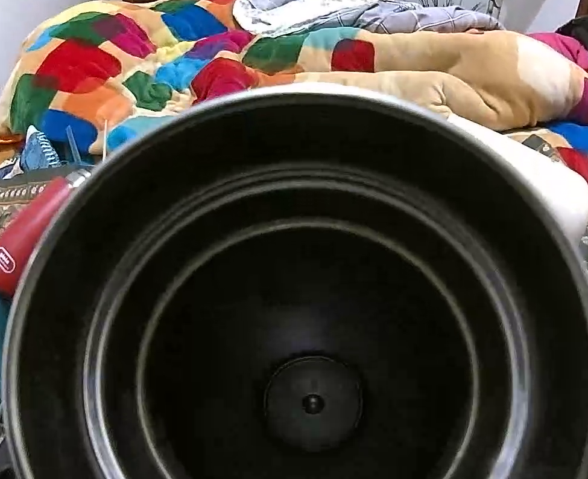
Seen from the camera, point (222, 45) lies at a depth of 692 mm.
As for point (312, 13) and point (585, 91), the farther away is point (312, 13).
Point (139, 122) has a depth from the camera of 539 mm.
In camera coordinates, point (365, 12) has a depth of 671 mm.
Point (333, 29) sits 672 mm from the camera.
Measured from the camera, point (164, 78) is 674 mm away.
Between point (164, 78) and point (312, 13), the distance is 374 mm.
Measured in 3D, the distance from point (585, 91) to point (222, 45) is 741 mm.
